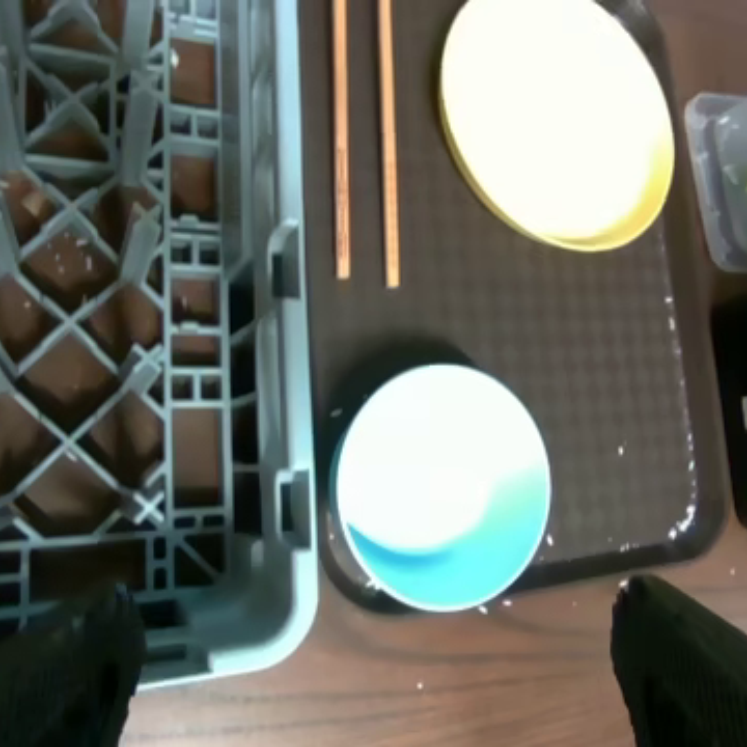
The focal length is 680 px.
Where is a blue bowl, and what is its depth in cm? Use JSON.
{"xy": [438, 476], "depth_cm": 37.7}
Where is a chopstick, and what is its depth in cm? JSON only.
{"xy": [343, 185], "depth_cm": 37.6}
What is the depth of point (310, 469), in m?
0.252
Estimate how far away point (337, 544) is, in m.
0.353
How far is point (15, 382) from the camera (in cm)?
30.1
